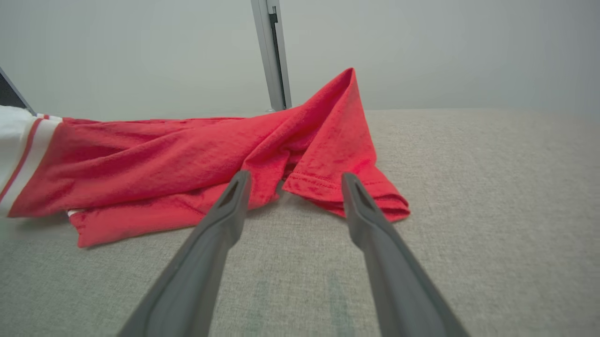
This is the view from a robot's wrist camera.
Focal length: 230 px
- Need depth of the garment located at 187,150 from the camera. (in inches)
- 7.9 in
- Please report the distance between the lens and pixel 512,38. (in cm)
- 48.0 cm
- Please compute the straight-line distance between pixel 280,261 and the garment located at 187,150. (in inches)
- 4.9 in
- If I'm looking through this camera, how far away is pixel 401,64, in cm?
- 56.2 cm
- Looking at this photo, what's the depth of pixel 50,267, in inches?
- 7.2 in
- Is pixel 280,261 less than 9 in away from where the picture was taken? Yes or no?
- Yes
